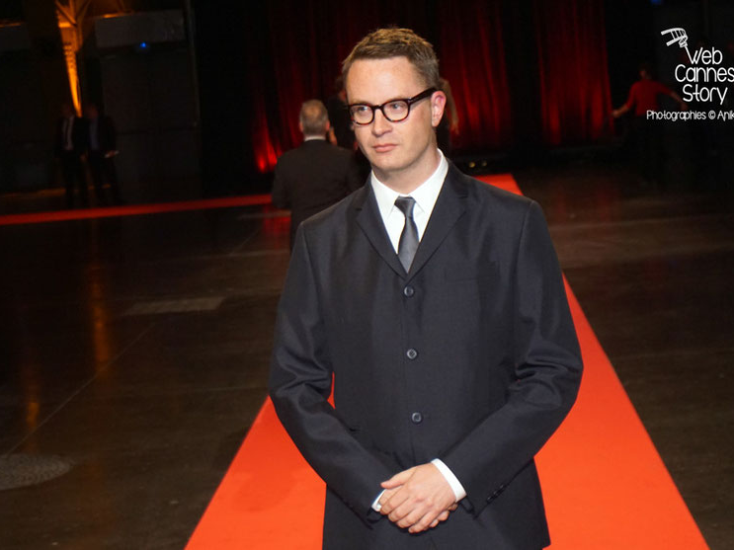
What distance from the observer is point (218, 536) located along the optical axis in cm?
339

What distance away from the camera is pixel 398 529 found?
1673 millimetres

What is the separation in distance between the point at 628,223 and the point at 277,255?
335cm

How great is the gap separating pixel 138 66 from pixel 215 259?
450 inches

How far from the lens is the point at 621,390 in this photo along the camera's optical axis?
465cm

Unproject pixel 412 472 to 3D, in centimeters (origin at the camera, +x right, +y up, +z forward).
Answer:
(7, -31, 159)

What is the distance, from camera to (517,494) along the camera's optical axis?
173 cm

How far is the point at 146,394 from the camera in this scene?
5.30 metres

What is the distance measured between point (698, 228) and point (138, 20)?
1341 cm

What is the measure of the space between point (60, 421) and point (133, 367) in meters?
0.92

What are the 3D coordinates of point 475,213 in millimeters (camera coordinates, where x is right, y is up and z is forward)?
(182, 103, 1700)

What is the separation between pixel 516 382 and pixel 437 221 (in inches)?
11.8

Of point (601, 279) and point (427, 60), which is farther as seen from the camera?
point (601, 279)

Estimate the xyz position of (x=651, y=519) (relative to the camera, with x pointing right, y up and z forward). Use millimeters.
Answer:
(906, -780, 3219)

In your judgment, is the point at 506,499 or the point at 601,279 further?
the point at 601,279

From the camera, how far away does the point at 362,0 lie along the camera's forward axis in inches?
687

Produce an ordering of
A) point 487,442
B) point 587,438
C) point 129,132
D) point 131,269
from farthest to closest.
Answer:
1. point 129,132
2. point 131,269
3. point 587,438
4. point 487,442

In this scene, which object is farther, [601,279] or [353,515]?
[601,279]

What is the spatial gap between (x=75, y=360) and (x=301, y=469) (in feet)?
8.77

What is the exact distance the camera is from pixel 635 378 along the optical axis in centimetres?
484

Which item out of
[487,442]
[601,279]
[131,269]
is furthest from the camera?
[131,269]

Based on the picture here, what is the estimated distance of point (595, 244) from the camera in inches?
342

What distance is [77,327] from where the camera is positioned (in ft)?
23.3
